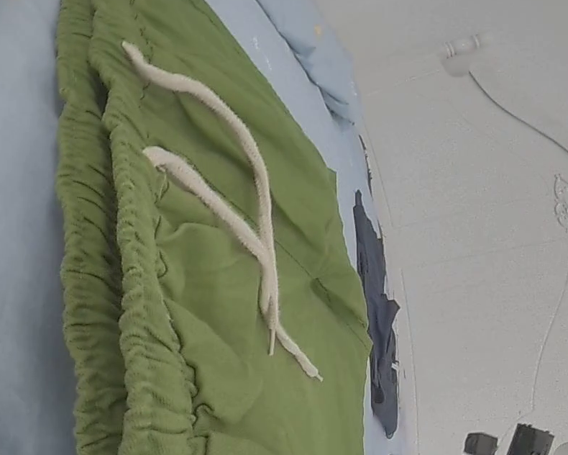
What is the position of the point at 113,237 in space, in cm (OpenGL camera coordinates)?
(-5.5, -0.1, -11.6)

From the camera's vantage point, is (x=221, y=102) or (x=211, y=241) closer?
(x=211, y=241)

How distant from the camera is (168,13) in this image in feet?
0.781

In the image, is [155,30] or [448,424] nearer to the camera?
[155,30]

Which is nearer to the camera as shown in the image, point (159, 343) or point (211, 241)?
point (159, 343)

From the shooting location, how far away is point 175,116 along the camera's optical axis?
7.10 inches

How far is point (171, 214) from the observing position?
14.7 cm

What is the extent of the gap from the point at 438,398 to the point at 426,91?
96.5 centimetres

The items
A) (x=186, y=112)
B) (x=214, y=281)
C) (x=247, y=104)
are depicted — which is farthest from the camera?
(x=247, y=104)

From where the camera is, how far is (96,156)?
0.128 metres

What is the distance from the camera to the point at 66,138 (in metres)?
0.124

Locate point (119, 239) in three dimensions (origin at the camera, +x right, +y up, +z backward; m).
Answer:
(-0.049, -0.002, -0.108)

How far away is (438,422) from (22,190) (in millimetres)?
1031

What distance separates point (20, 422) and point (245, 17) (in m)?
0.558

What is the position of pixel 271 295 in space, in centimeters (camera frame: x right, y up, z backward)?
(-0.6, -3.8, -21.9)

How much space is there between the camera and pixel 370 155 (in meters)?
1.335

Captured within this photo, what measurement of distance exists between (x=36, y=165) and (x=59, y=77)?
0.048 m

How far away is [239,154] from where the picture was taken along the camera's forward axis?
0.206m

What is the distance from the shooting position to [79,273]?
10.1cm

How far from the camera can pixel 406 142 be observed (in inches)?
50.97

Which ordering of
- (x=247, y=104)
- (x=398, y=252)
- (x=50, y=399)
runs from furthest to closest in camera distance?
1. (x=398, y=252)
2. (x=247, y=104)
3. (x=50, y=399)

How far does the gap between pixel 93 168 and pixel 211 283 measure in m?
0.065

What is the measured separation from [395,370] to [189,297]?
684 mm
